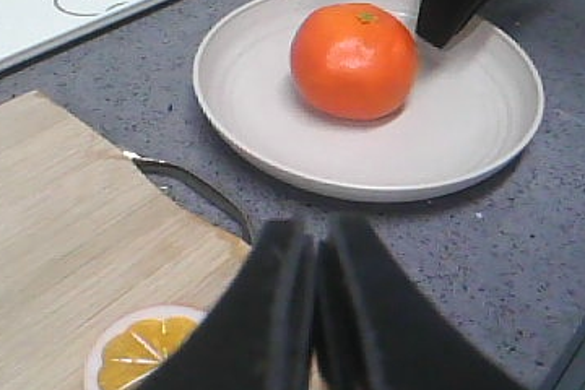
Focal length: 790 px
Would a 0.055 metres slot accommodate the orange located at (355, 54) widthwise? Nope.
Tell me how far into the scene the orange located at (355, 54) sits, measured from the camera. 0.427 metres.
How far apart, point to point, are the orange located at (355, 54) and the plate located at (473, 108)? 0.091 metres.
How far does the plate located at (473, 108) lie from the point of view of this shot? 0.473 metres.
